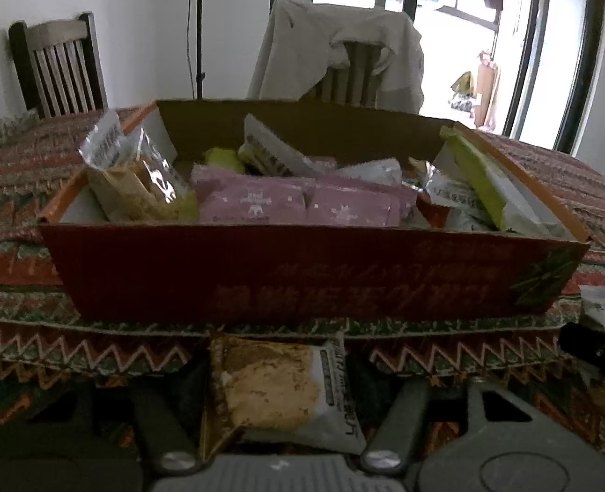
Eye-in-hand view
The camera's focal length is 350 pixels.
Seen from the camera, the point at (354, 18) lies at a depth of 93.7 centimeters.
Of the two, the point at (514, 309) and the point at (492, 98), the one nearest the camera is the point at (514, 309).
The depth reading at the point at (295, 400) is 11.2 centimeters.
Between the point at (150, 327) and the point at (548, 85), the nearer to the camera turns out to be the point at (150, 327).
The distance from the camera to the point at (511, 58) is 287.1 centimeters.
